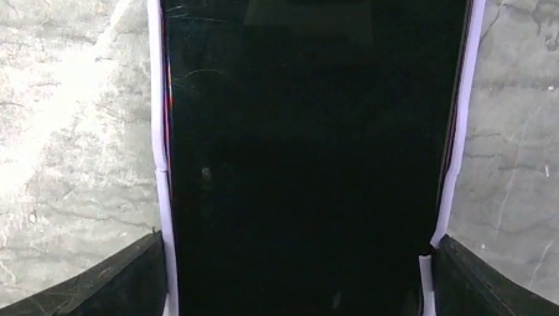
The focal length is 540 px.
> If you measured from the camera, would the surface at [533, 195] or the surface at [227, 96] be closer?
The surface at [227, 96]
> If you measured from the camera, would the surface at [21, 107] or the surface at [501, 310] be closer?
The surface at [501, 310]
> If you measured from the camera, would the surface at [201, 139] or the surface at [35, 300] be closer?
The surface at [35, 300]
> What distance is the surface at [428, 97] from the camera at?
12.8 centimetres
